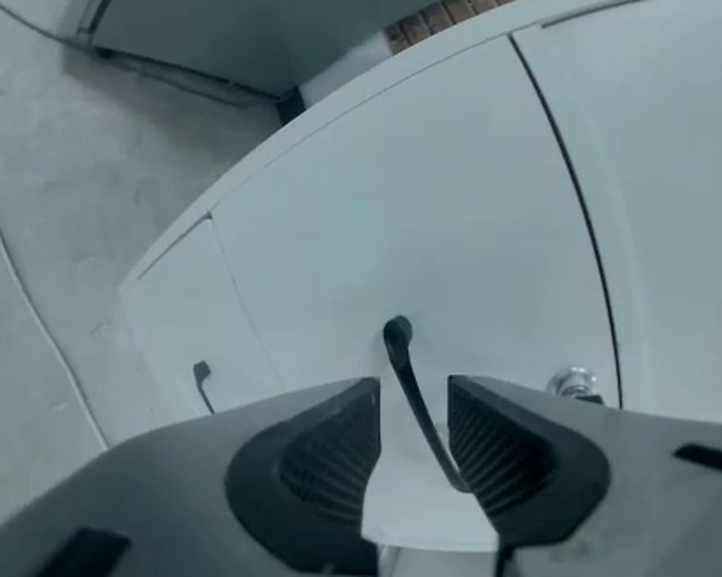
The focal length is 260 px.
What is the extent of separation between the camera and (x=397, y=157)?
0.312ft

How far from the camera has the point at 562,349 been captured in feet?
0.297

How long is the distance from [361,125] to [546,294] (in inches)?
4.02

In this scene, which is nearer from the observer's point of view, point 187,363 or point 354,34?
point 187,363

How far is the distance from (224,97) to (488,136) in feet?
2.119

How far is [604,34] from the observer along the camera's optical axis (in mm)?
44

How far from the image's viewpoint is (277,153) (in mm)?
121

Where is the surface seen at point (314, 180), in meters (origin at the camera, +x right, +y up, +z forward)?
(-0.023, 0.049, 0.116)

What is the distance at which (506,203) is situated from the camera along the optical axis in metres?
0.083

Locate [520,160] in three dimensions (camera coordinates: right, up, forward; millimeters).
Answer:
(56, 45, 76)

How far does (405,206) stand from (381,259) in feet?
0.083

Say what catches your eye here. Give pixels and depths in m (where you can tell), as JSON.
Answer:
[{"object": "small lock", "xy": [574, 386], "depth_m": 0.090}, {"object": "top drawer", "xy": [689, 146]}, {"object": "black handle", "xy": [402, 347], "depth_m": 0.110}]

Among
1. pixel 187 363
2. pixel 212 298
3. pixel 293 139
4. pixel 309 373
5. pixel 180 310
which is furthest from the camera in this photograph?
pixel 187 363

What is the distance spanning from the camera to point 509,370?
0.103m

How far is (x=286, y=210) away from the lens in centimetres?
12.8

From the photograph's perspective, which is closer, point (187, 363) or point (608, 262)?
point (608, 262)

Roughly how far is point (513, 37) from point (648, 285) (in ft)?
0.368

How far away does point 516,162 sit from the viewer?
0.077 meters
